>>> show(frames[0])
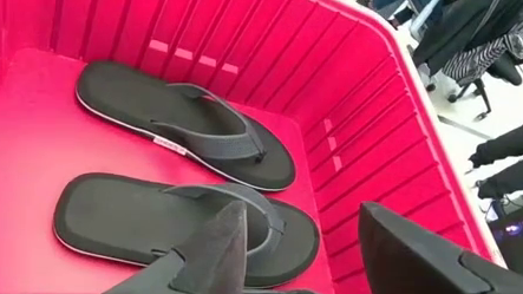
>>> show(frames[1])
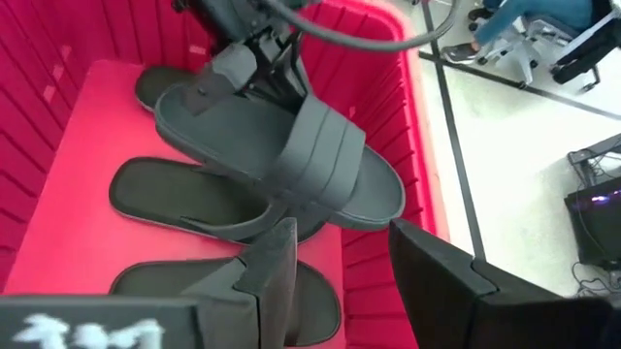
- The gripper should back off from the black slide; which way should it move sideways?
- Right
